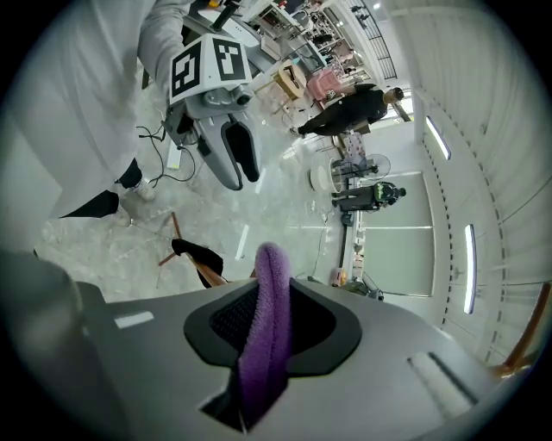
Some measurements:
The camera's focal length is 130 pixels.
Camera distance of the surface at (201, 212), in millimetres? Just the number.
996
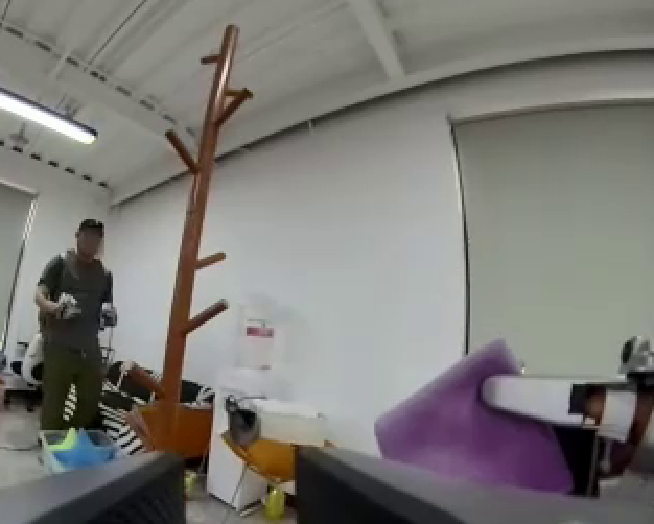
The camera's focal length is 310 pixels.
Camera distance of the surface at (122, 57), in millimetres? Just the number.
1705
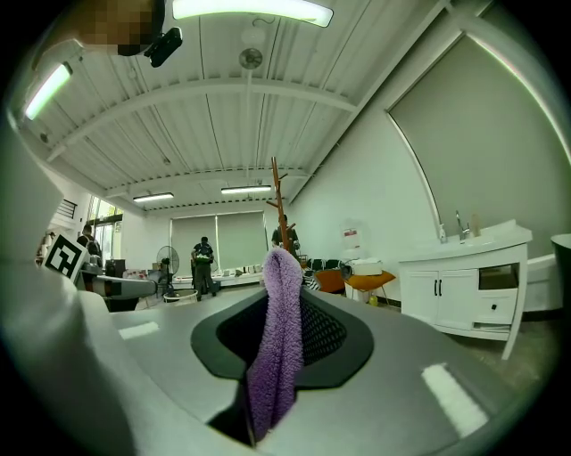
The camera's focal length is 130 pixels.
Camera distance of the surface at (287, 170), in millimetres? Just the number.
2985
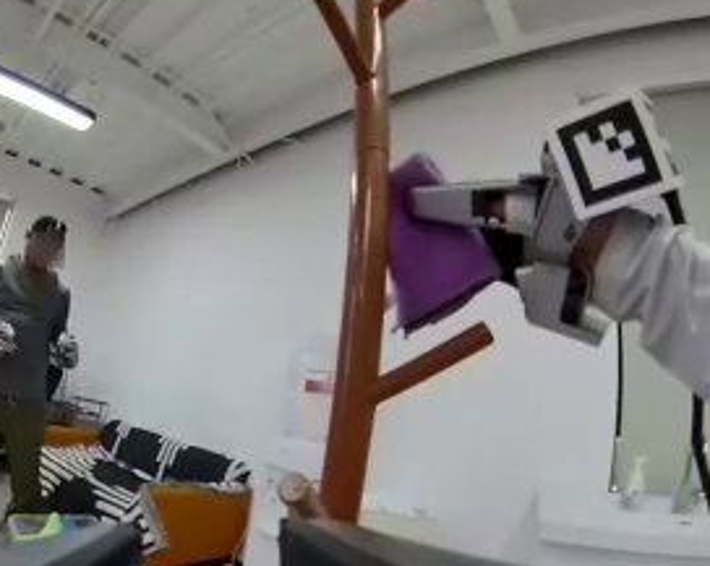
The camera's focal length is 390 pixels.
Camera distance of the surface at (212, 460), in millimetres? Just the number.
1956
